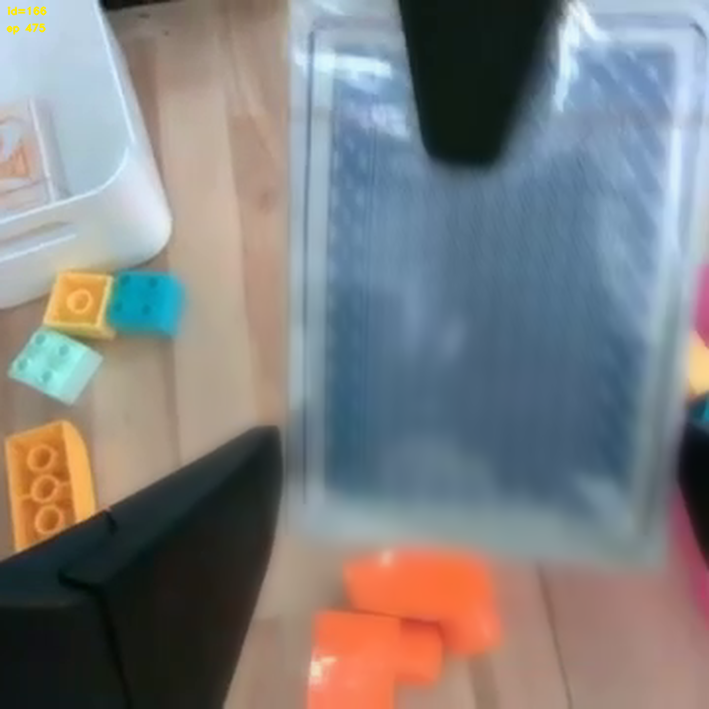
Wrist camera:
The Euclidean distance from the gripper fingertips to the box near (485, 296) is 3 cm.
